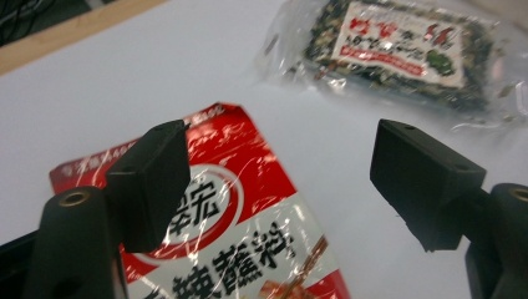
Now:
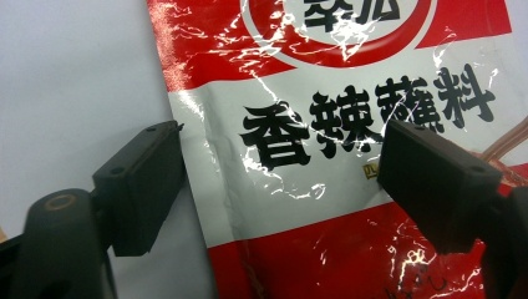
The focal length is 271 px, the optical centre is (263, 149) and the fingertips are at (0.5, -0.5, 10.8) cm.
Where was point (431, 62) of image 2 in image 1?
[246, 231]
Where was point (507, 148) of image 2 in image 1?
[306, 274]
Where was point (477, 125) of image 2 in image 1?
[285, 262]
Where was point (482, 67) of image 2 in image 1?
[281, 221]
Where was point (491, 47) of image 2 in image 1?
[286, 205]
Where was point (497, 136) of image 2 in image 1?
[298, 266]
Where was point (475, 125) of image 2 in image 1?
[284, 262]
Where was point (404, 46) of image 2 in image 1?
[227, 227]
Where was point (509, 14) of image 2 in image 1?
[293, 182]
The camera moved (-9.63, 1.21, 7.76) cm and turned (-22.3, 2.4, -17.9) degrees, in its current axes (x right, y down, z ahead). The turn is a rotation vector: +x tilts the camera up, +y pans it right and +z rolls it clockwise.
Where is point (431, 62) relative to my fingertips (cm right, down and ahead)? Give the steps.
Same point in image 1: (246, 231)
Lens distortion: small
Corrected for the turn = (246, 231) rotated by (22.3, -2.4, 17.9) degrees = (228, 114)
Disparity in x = 228 - 431 = -203 px
Pixels from centre = 228 - 263 = -35 px
Depth = (focal length * move right - pixels from centre * move ahead) / disparity = (271 * (-9.63) - (-35) * 7.76) / (-203) = (-2609.73 - (-271.6)) / (-203) = -2338.13 / (-203) = 11.5 cm
Right of the camera = (x - centre x) * depth / focal length = (431 - 263) * 11.5 / 271 = 7.1 cm
Down from the camera = (y - centre y) * depth / focal length = (62 - 149) * 11.5 / 271 = -3.7 cm
Offset = (right, down, depth) - fingertips = (7.1, -3.7, 11.5) - (0.5, -0.5, 10.8) = (6.6, -3.2, 0.7) cm
Between the fingers? no
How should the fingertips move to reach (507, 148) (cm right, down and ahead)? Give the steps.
Same point in image 1: (306, 274)
Lens distortion: small
Corrected for the turn = (306, 274) rotated by (22.3, -2.4, 17.9) degrees = (270, 167)
Disparity in x = 270 - 507 = -237 px
Pixels from centre = 270 - 263 = 7 px
Depth = (focal length * move right - pixels from centre * move ahead) / disparity = (271 * (-9.63) - 7 * 7.76) / (-237) = (-2609.73 - 54.32) / (-237) = -2664.05 / (-237) = 11.2 cm
Right of the camera = (x - centre x) * depth / focal length = (507 - 263) * 11.2 / 271 = 10.1 cm
Down from the camera = (y - centre y) * depth / focal length = (148 - 149) * 11.2 / 271 = 0.0 cm
Offset = (right, down, depth) - fingertips = (10.1, 0.0, 11.2) - (0.5, -0.5, 10.8) = (9.6, 0.5, 0.4) cm
Between the fingers? no
